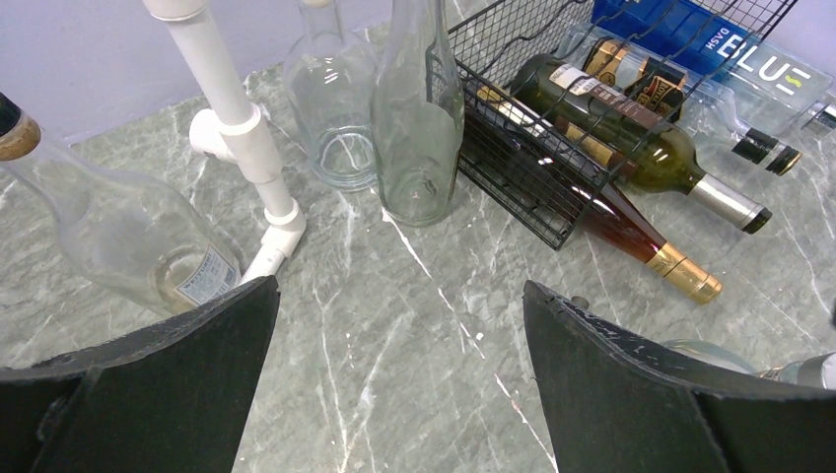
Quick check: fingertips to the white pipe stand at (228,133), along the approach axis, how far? 16.7 cm
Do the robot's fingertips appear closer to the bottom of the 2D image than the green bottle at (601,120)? Yes
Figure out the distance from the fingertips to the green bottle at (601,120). 38.5 cm
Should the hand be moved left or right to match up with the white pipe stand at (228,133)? Left
